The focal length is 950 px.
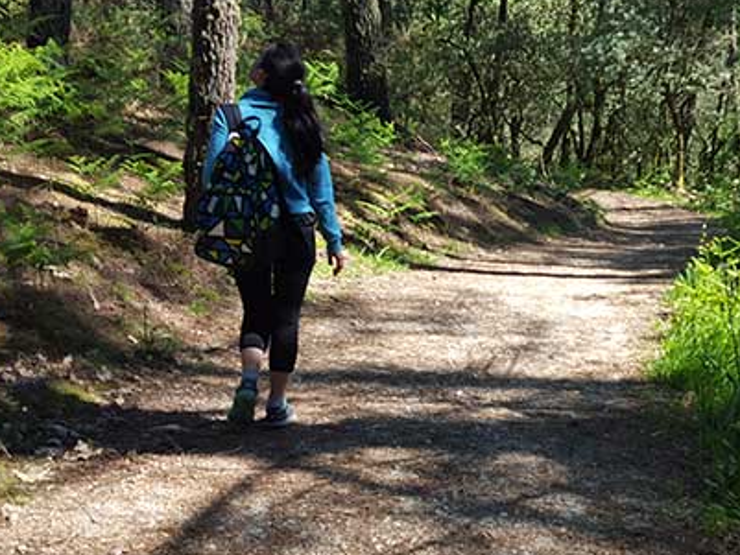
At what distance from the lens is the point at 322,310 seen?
8136mm

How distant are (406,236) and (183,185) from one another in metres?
3.19

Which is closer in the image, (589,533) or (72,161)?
(589,533)

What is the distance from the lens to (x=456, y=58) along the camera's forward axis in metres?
29.6

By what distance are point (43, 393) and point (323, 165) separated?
1875mm

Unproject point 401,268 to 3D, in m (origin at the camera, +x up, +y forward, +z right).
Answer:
(0.10, 10.22, 0.36)

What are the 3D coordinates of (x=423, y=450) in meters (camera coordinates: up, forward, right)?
(-0.87, 4.85, 0.28)

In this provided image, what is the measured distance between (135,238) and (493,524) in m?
4.60

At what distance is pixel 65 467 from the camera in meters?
4.61

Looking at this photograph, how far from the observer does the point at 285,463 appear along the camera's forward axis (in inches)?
182

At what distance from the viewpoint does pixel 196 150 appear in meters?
7.99

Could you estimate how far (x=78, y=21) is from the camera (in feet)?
49.8

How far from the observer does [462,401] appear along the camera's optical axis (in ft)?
19.2

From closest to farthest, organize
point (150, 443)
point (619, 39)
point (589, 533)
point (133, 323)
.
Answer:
point (589, 533) → point (150, 443) → point (133, 323) → point (619, 39)

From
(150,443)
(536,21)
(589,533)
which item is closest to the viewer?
(589,533)

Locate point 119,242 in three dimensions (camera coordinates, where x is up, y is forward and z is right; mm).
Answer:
(270, 7548, -1829)

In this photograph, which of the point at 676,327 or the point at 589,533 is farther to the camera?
the point at 676,327

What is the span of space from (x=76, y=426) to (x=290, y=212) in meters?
1.52

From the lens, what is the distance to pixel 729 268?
901 centimetres

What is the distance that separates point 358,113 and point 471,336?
722cm

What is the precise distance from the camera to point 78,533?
384cm

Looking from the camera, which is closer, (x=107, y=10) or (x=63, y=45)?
(x=63, y=45)

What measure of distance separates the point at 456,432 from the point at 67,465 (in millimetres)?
1889
